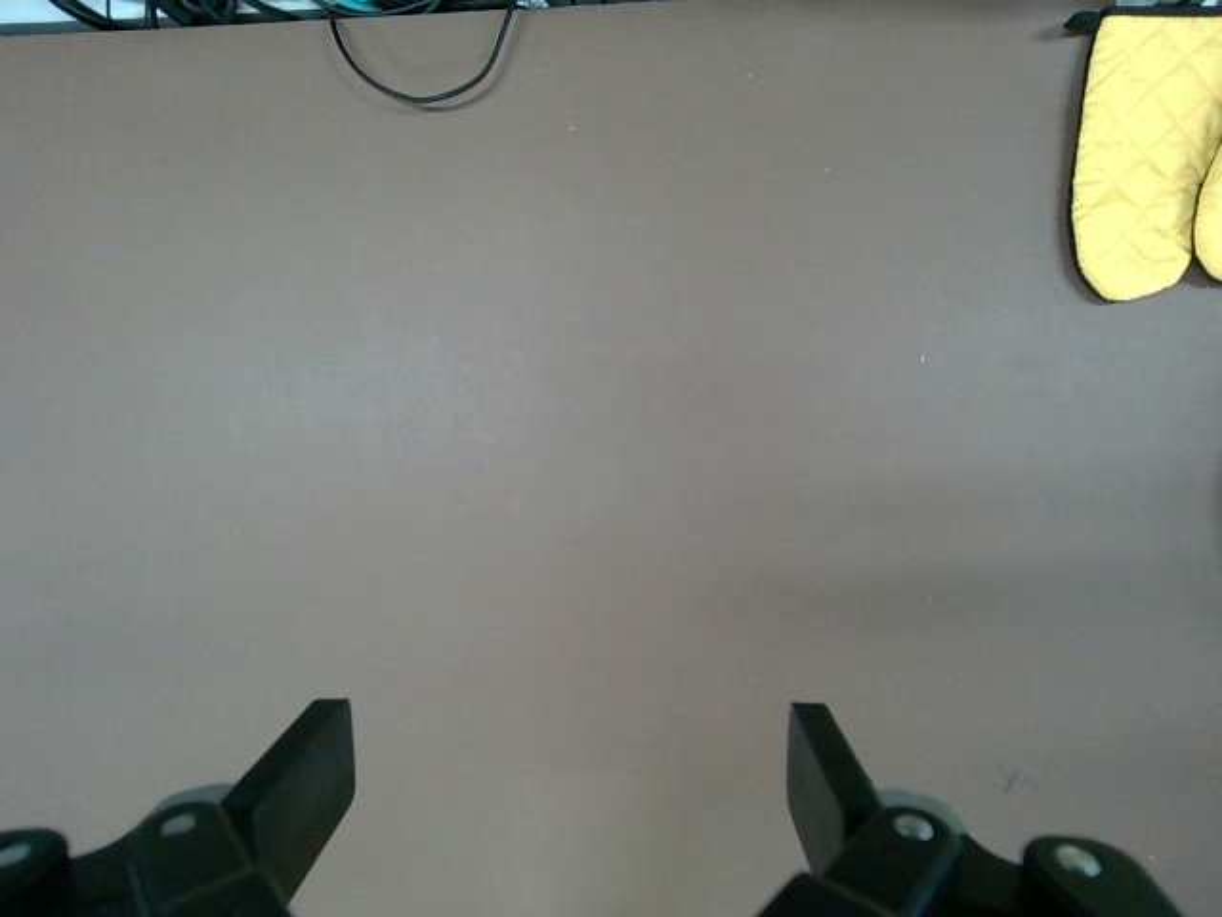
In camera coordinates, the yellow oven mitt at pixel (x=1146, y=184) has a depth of 60.1 centimeters.
